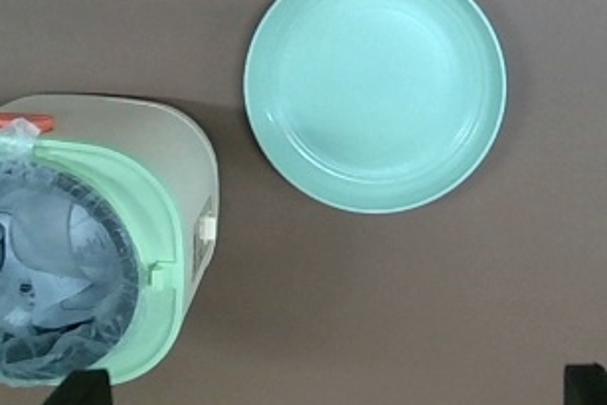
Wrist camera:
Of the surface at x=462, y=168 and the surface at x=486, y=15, the surface at x=486, y=15 is lower.
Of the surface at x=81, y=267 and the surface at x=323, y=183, the surface at x=323, y=183 is lower.
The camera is 23 in above the table.
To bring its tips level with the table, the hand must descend 18 in.
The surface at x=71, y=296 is 6 in above the table.
